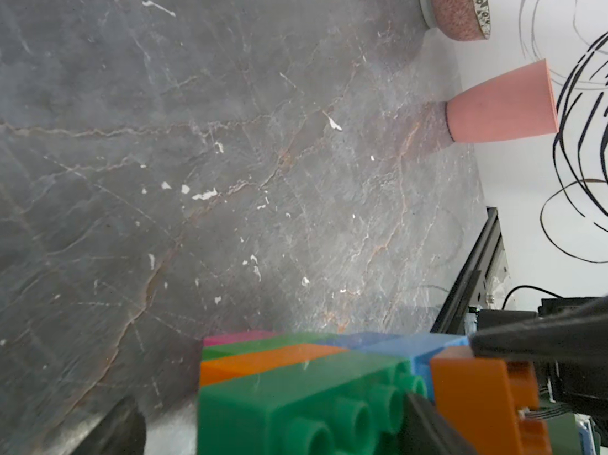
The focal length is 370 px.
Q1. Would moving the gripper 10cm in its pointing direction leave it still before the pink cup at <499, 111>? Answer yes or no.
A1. Yes.

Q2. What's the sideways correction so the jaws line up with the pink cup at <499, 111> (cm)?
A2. Best guess: 26.4cm to the right.

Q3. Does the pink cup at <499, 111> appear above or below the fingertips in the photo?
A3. In the photo, the pink cup at <499, 111> is above the fingertips.

